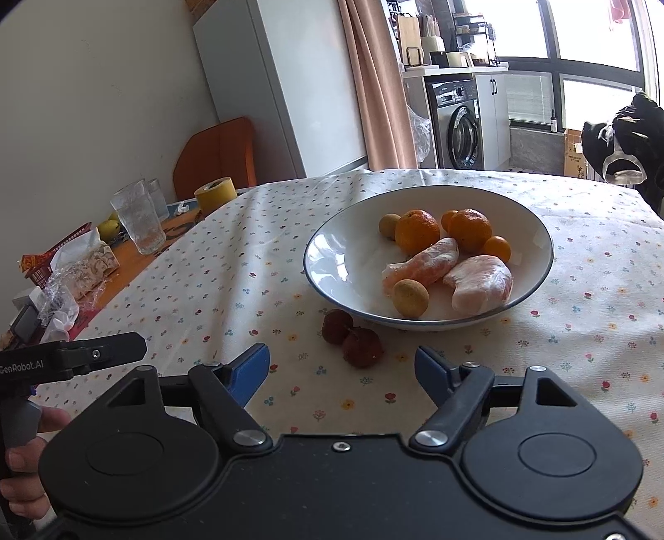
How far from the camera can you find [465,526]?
0.106 feet

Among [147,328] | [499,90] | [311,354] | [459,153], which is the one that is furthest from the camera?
[499,90]

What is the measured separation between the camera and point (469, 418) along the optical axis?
0.204 ft

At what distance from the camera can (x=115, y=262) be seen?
466 mm

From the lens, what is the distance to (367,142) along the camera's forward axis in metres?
1.188

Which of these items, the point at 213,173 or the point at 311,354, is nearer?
the point at 311,354

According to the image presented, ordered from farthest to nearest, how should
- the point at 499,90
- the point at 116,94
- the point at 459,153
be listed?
1. the point at 499,90
2. the point at 459,153
3. the point at 116,94

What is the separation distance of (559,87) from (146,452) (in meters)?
2.918

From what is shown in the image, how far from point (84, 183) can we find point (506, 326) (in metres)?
1.424

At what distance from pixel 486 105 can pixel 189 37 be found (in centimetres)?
192.4

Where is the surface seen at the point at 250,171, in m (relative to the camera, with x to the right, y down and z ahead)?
(-0.327, -0.367, 1.037)

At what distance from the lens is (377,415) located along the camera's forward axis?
168mm

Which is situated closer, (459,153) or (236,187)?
(236,187)

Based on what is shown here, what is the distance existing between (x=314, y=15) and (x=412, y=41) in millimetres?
757

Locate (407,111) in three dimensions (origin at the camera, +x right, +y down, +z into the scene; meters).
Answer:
(0.286, -0.701, 1.182)

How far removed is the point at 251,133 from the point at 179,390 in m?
1.171

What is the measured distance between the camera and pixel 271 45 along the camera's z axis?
78.8 centimetres

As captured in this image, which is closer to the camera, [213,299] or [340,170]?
[213,299]

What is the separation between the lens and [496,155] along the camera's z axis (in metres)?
2.086

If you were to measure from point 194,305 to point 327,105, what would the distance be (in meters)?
0.975

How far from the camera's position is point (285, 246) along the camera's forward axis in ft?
1.202

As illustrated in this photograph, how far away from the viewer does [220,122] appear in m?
1.239

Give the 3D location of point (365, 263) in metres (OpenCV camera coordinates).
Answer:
(0.022, -0.009, 0.285)
